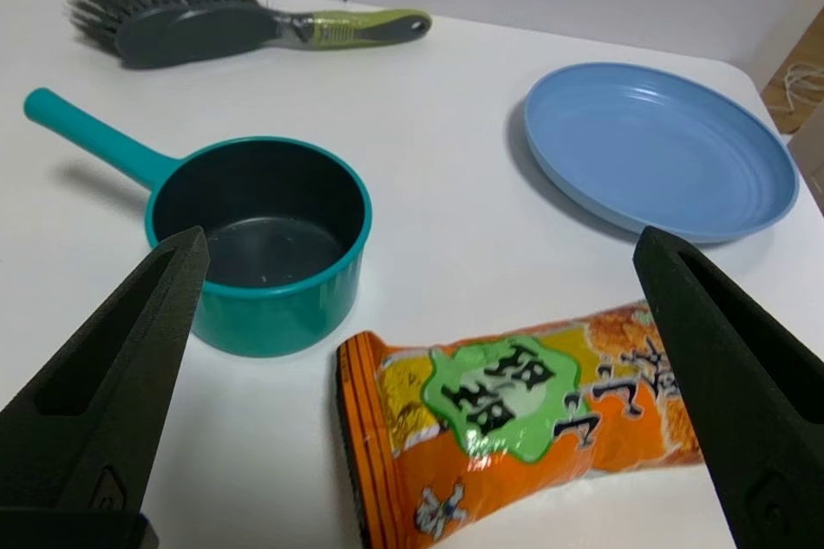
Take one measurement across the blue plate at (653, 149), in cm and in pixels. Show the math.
True size ≈ 19.4 cm
Edges: (525, 105), (792, 205)
Size in pixels = √((792 − 525)² + (205 − 105)²) = 285 px
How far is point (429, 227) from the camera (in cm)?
37.3
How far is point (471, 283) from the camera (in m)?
0.345
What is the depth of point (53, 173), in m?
0.377
